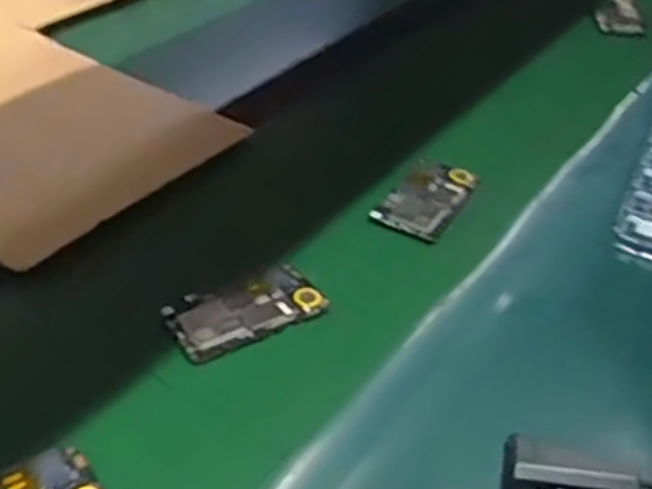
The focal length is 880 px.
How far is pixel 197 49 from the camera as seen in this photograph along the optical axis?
4.106 ft

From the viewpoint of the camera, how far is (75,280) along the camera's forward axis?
72.5 centimetres

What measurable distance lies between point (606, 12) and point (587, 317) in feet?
1.895

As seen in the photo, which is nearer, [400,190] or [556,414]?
[556,414]

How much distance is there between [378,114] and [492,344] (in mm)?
845

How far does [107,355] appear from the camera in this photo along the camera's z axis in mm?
711

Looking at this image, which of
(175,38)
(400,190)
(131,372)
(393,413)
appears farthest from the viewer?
(175,38)

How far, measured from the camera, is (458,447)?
0.645 metres

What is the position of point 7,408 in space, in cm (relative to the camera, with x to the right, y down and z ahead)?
(-23.7, 12.2, 65.1)

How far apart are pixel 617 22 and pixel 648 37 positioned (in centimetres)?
4.7

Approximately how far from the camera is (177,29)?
4.027 ft

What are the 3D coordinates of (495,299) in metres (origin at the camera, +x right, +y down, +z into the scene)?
(0.141, 0.046, 0.733)

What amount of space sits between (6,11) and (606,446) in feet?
2.849

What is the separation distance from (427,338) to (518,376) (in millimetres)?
80

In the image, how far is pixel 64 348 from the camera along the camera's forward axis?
2.275 feet

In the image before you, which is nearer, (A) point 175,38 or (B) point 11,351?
(B) point 11,351

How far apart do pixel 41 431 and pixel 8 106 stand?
342 millimetres

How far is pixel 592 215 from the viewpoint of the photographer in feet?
2.656

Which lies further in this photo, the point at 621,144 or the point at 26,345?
the point at 621,144

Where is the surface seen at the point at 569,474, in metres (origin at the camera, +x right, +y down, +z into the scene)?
(0.131, 0.123, 0.470)

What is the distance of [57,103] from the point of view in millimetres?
852

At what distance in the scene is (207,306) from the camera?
27.32 inches

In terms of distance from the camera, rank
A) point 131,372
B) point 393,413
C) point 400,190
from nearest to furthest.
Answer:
point 393,413 → point 131,372 → point 400,190
